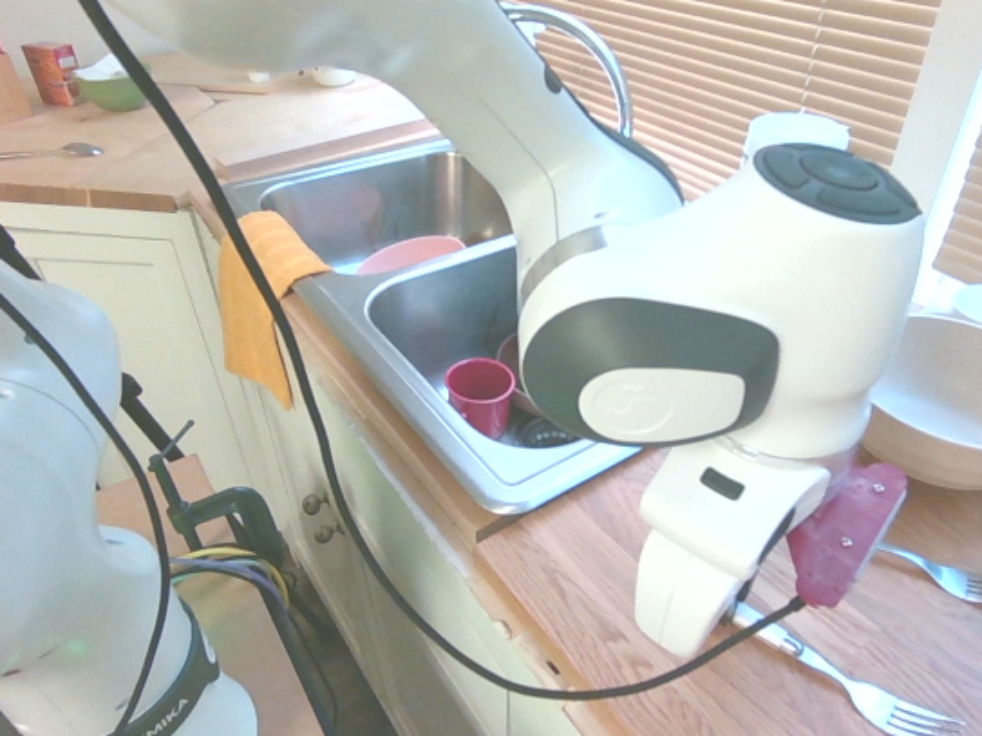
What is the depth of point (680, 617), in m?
0.37
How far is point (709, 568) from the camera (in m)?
0.36
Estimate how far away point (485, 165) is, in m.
0.37
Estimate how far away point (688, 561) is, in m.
0.36
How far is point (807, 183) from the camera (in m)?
0.28
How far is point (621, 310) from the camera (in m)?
0.29
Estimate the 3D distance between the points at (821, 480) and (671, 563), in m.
0.09
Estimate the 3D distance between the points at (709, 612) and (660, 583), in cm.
2.8
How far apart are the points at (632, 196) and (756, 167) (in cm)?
6.7
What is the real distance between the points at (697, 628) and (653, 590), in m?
0.03
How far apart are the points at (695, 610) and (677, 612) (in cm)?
1.2
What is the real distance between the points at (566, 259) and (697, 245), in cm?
5.8
